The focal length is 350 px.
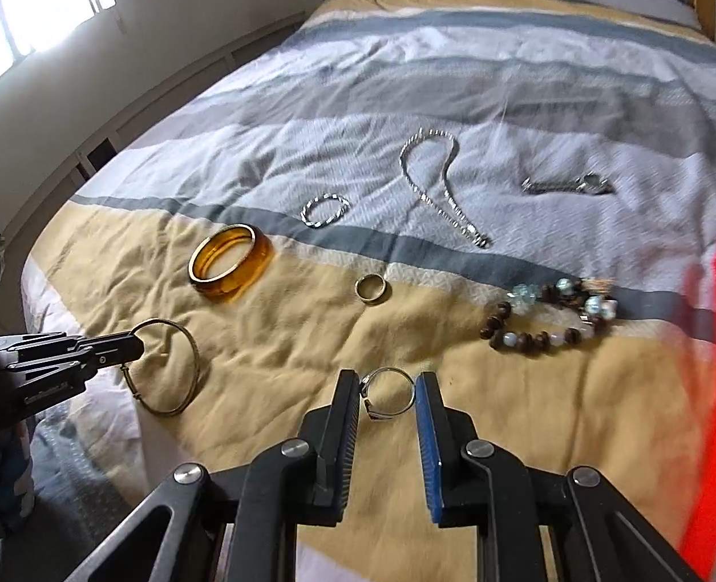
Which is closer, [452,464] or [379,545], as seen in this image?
[452,464]

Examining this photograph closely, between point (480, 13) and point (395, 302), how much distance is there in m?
1.088

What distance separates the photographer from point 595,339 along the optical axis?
0.525 ft

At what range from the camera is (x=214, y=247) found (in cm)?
30.7

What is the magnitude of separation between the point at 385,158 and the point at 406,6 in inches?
48.01

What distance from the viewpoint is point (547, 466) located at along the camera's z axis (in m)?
0.133

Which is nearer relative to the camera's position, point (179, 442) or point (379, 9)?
point (179, 442)

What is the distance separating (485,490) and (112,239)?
1.793 ft

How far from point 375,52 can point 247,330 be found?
679 millimetres

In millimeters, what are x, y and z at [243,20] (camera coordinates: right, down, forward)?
(-669, -1477, 1437)

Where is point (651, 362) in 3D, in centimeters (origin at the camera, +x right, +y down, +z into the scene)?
(15.5, 3.9, 13.6)

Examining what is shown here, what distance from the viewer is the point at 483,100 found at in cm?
35.7

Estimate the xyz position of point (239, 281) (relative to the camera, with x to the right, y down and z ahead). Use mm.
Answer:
(-94, -7, 268)

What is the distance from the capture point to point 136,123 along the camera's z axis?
122.6 cm

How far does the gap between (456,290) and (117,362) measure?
236 mm

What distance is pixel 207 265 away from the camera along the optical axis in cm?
29.8

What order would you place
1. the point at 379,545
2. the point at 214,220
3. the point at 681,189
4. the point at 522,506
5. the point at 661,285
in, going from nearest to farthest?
the point at 522,506 → the point at 379,545 → the point at 661,285 → the point at 681,189 → the point at 214,220

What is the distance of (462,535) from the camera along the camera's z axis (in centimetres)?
12.7

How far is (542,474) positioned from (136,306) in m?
0.353

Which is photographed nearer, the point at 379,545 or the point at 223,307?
the point at 379,545

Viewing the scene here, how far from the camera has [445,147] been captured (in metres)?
0.311

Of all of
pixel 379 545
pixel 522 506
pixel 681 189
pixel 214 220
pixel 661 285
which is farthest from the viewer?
pixel 214 220

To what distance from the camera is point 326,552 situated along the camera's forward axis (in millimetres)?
134
